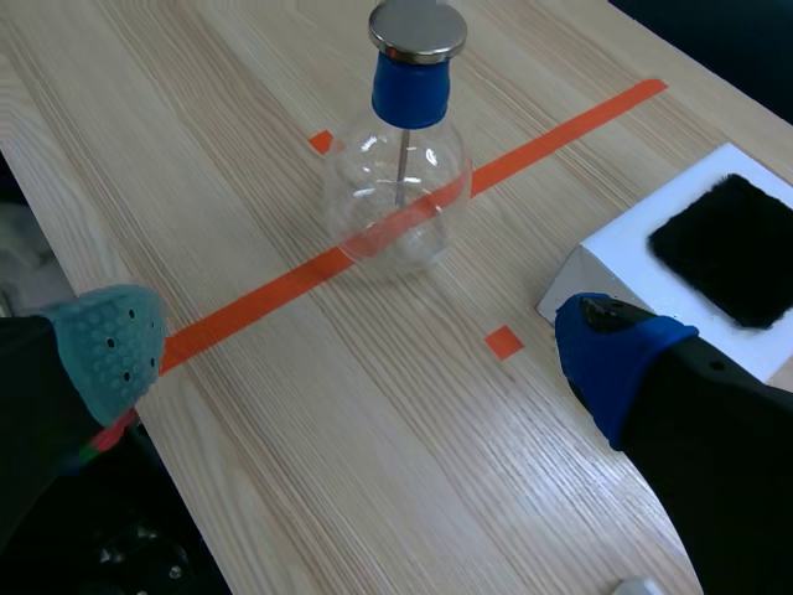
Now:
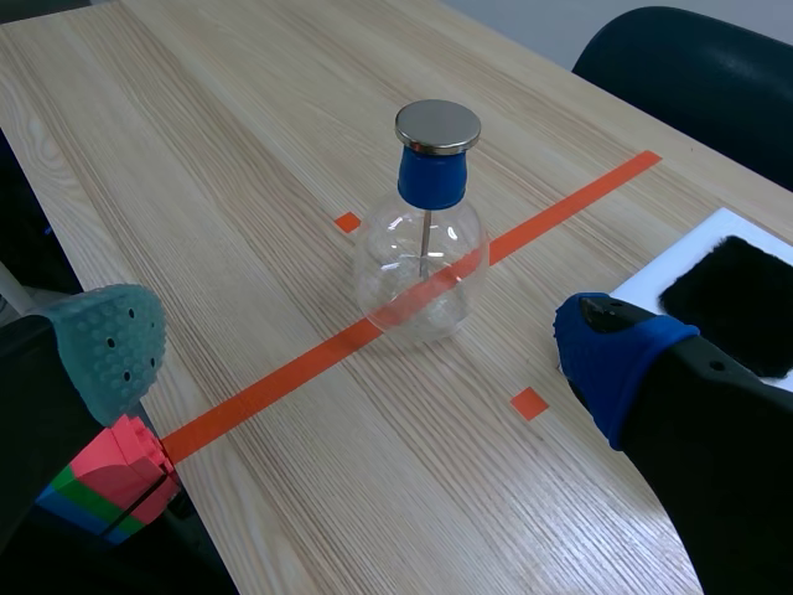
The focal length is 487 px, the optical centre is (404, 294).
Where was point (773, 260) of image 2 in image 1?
[774, 203]
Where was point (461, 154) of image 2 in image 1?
[443, 63]
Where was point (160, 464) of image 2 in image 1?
hidden
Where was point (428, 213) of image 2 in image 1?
[405, 133]
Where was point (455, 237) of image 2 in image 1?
[434, 161]
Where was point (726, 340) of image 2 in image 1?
[714, 287]
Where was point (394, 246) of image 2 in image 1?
[368, 168]
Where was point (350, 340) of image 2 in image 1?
[318, 269]
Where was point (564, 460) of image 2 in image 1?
[535, 401]
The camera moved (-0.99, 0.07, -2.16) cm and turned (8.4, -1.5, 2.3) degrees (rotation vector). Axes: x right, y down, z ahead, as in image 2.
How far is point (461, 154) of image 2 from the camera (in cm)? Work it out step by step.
In image 1: (443, 63)
Lens distortion: small
Without the rotation = (443, 63) rotated by (-8.4, 1.5, -2.3) degrees = (446, 143)
Shift in x = 446 - 461 = -15 px
Pixels from centre = 446 - 404 = 42 px
Depth = (focal length * move right - pixels from centre * move ahead) / shift = (487 * (-0.99) - 42 * (-2.16)) / (-15) = (-482.13 - (-90.72)) / (-15) = -391.41 / (-15) = 26.1 cm
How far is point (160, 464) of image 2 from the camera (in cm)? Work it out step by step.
In image 1: hidden, so can't triangulate
Depth by eye ≈ 28.0 cm
